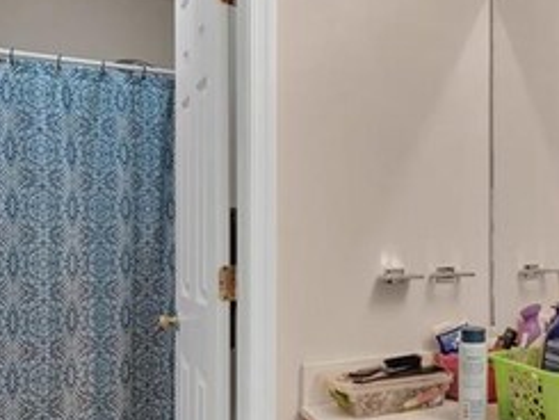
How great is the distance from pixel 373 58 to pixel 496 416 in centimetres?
88

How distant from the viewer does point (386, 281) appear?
1.41 m

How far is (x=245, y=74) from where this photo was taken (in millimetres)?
1370

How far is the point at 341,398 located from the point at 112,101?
1.64 meters

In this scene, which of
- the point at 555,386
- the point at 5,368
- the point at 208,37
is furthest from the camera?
the point at 5,368

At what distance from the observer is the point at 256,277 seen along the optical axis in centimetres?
133

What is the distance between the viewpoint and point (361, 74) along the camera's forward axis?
142 centimetres

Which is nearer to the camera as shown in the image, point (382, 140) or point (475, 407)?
point (475, 407)

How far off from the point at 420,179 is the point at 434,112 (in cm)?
18

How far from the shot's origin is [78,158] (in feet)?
8.00

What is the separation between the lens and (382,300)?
141cm

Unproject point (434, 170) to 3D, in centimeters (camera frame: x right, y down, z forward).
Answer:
(41, -10, 146)

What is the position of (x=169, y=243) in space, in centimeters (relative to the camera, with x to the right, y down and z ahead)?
(-39, 14, 251)

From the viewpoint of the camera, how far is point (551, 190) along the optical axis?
4.45 feet

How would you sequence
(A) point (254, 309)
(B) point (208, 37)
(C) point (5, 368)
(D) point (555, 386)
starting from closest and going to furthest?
(D) point (555, 386)
(A) point (254, 309)
(B) point (208, 37)
(C) point (5, 368)

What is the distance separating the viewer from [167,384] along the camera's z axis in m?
2.46

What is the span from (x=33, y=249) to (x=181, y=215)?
0.70 m

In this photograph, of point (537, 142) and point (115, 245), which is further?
point (115, 245)

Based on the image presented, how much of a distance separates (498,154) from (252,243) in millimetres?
686

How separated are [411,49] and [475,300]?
67 cm

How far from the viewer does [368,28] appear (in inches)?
56.4

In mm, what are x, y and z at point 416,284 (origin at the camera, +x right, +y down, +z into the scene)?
(354, 187, 1439)

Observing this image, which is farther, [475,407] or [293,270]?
[293,270]
